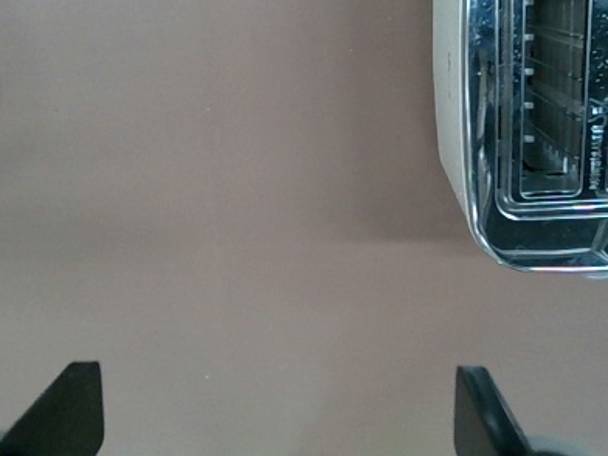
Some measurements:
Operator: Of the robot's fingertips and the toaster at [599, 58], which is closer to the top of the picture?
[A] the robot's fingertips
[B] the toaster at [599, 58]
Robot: B
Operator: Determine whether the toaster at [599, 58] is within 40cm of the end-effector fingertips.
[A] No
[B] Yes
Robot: B
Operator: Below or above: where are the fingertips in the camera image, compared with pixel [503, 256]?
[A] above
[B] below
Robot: B
